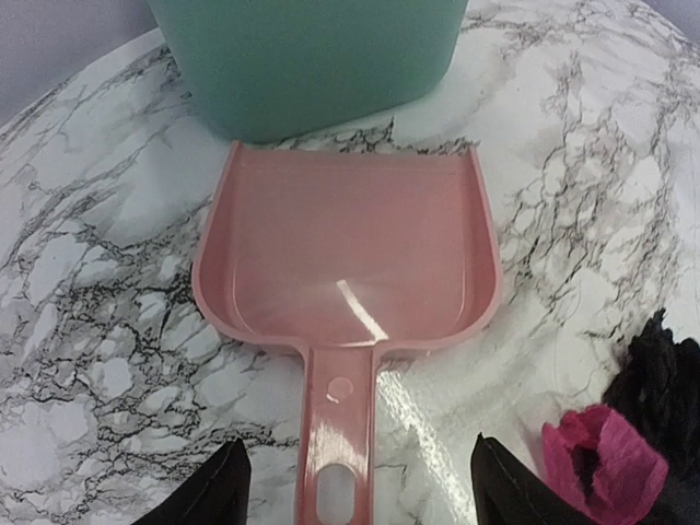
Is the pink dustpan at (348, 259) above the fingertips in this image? Yes.
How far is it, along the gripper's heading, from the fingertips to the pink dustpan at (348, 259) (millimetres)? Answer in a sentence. Along the gripper's pointing direction, the pink dustpan lies ahead of the fingertips by 109 mm.
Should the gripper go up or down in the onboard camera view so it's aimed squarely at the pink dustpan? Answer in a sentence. Judging by the wrist camera, the tool tip reaches alignment with the pink dustpan by moving up.
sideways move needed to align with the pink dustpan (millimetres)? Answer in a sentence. The lateral shift required before the jaws line up with the pink dustpan is 6 mm left.
